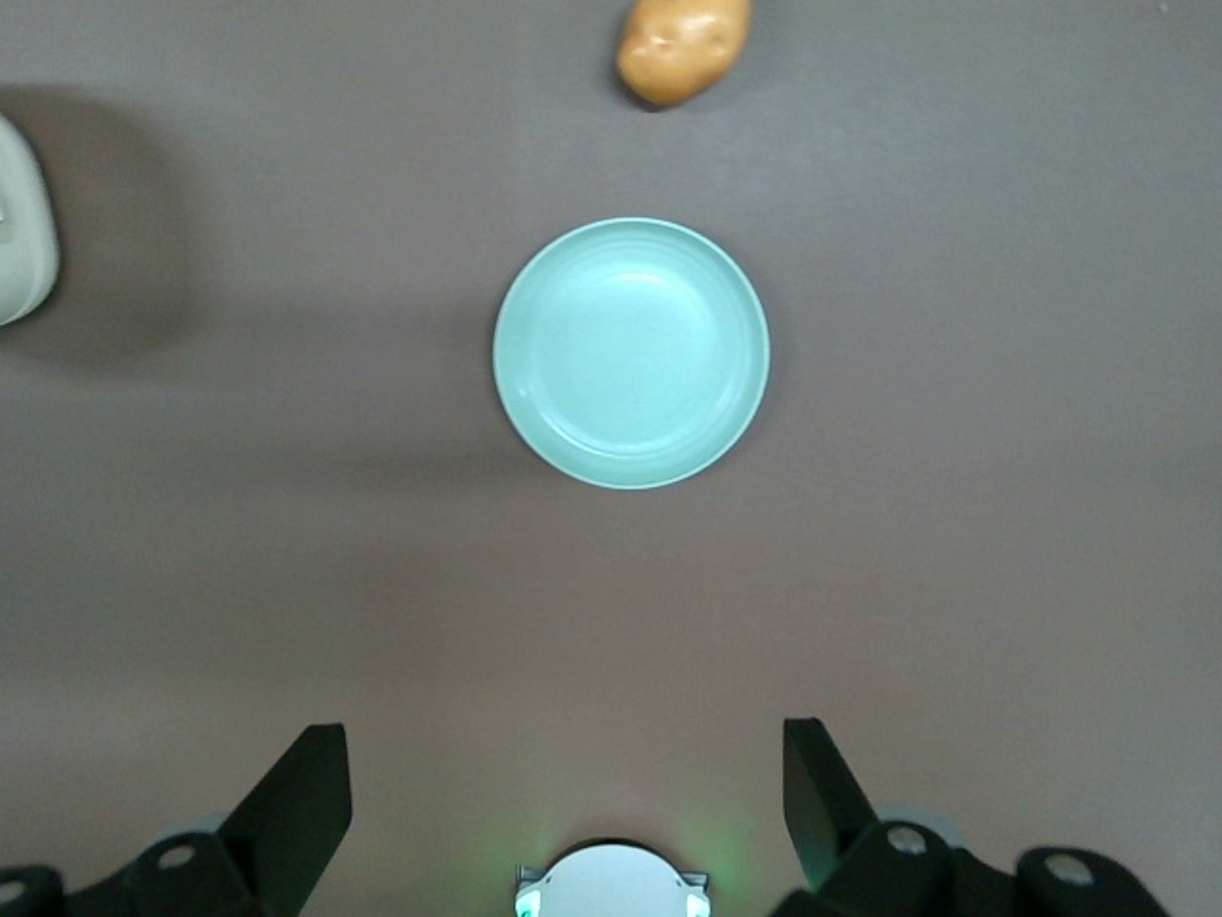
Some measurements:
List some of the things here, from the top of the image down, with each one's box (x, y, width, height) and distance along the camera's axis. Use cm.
brown potato: [617, 0, 135, 107], 44.5 cm
white plastic object: [0, 117, 59, 208], 48.8 cm
turquoise plate: [493, 218, 276, 271], 53.5 cm

